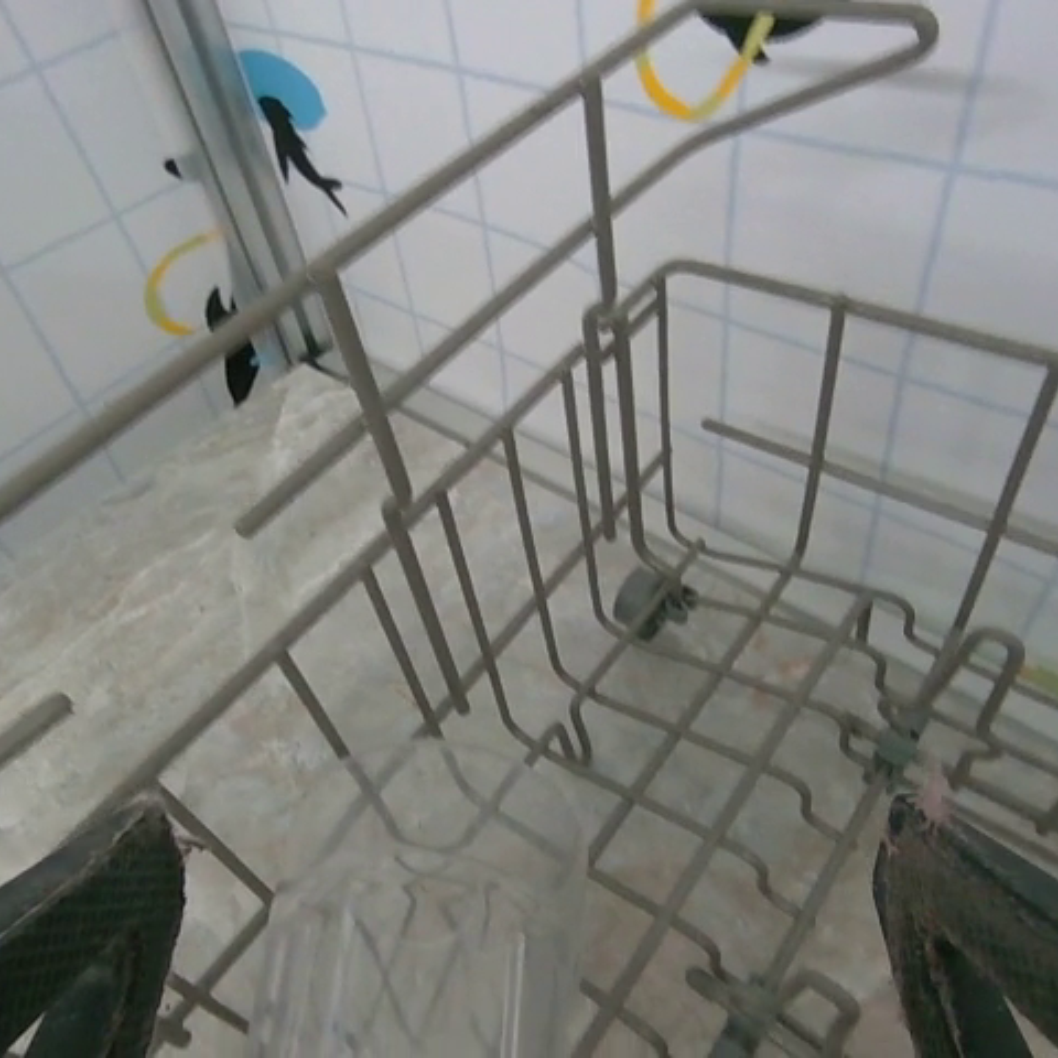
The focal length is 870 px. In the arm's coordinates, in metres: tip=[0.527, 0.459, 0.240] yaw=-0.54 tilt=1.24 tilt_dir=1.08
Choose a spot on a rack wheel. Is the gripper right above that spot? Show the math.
Rack wheel: pixel (644, 585)
Going straight down, the gripper lands: below the image
Gap right in the image ≈ 0.025 m
Gap up in the image ≈ 0.199 m
Image right, in the arm's axes = (cos(yaw), sin(yaw)) = (cos(-0.54), sin(-0.54)) = (0.858, -0.514)
Image up, in the arm's axes = (-sin(yaw), cos(yaw)) = (0.514, 0.858)
Move = gap right * image right + gap up * image up = 0.025 * (0.858, -0.514) + 0.199 * (0.514, 0.858) = (0.124, 0.158) m
Target = tip + move = (0.527, 0.459) + (0.124, 0.158) = (0.651, 0.617) m
Distance to move = sqrt(0.124^2 + 0.158^2) = 0.201 m
Lined up (within 0.02 m)? 0.201 >= 0.02, so no
